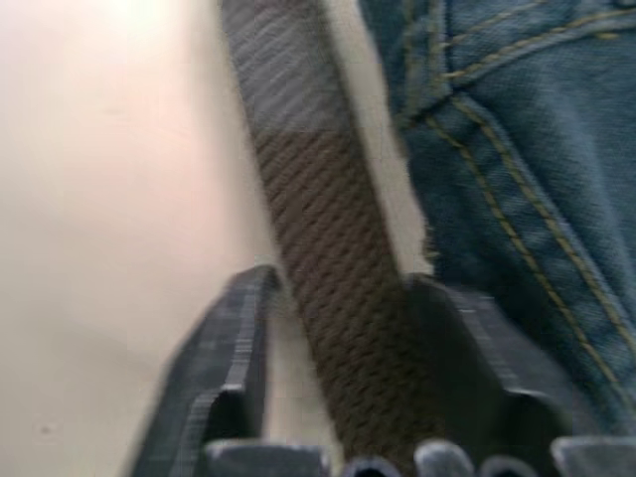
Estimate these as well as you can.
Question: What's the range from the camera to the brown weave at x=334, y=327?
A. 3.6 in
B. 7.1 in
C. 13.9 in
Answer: A. 3.6 in

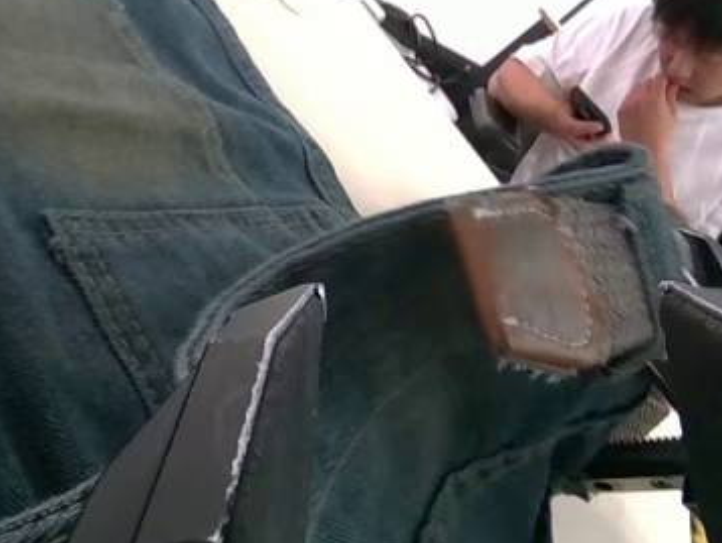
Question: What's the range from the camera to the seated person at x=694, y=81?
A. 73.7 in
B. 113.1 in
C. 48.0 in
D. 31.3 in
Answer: C. 48.0 in

